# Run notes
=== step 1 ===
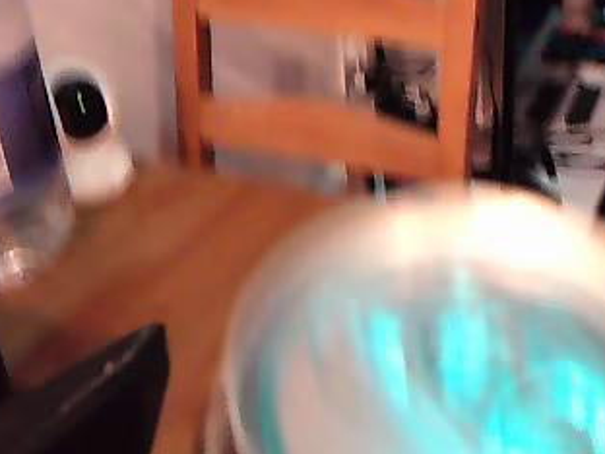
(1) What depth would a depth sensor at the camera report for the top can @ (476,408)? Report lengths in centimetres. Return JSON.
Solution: {"result_cm": 9.5}
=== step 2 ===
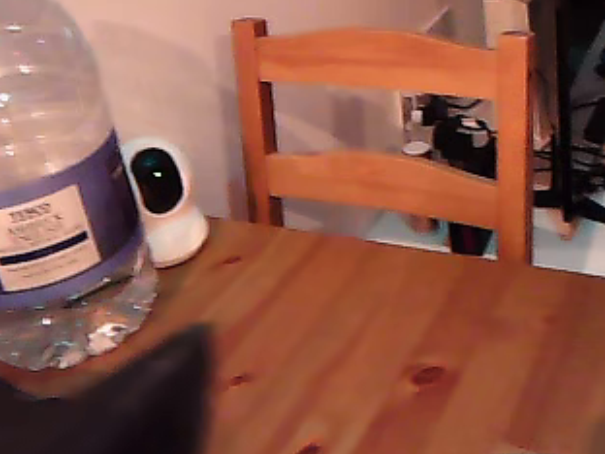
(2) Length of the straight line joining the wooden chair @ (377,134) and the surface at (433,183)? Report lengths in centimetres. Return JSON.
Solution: {"result_cm": 55.9}
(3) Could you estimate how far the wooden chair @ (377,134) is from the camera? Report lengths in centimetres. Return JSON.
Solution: {"result_cm": 142.1}
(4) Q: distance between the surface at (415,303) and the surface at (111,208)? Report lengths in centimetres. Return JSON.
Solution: {"result_cm": 25.8}
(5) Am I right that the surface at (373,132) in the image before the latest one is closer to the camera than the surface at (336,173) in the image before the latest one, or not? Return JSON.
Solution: {"result": true}
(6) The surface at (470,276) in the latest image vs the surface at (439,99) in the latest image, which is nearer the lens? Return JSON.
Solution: {"result": "surface at (470,276) in the latest image"}
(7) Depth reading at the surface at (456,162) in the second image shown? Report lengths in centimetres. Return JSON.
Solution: {"result_cm": 146.6}
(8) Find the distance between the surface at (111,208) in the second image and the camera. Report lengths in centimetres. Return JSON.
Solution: {"result_cm": 71.0}
